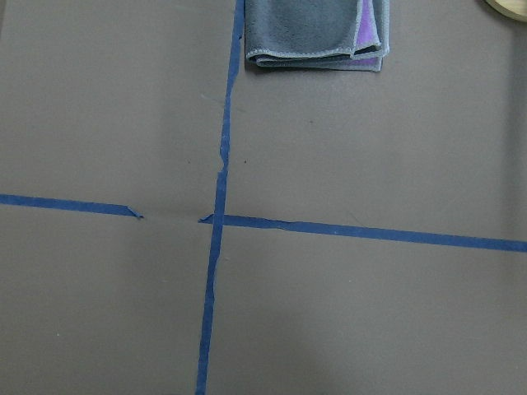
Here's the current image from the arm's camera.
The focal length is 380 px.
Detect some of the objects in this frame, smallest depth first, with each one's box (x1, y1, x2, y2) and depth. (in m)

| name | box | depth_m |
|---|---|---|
| gray folded cloth | [245, 0, 389, 72] | 0.349 |
| blue tape strip | [199, 215, 527, 253] | 0.353 |
| blue tape strip | [195, 0, 245, 395] | 0.366 |
| blue tape strip | [0, 194, 142, 218] | 0.376 |

